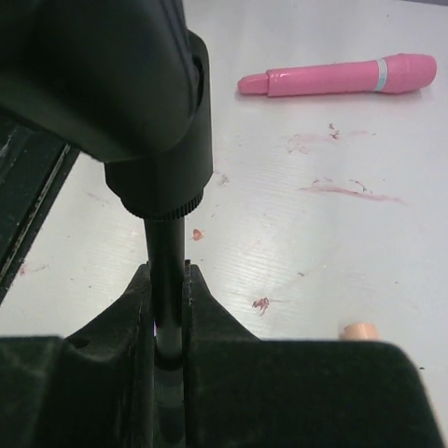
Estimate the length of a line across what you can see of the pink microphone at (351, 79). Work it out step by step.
Actual size ≈ 23.4 cm
Endpoints: (239, 93), (436, 69)
Apparent size = sqrt((436 - 239)^2 + (93 - 69)^2) = 198 px
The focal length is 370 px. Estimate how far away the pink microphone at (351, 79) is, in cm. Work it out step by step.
Distance from the camera = focal length * actual size / apparent size = 370 * 23.4 / 198 = 43.7 cm
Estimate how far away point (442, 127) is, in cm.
43.7
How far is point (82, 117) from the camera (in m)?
0.06
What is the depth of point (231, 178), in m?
0.40
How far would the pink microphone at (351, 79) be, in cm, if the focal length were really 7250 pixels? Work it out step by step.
Distance from the camera = focal length * actual size / apparent size = 7250 * 23.4 / 198 = 856.8 cm
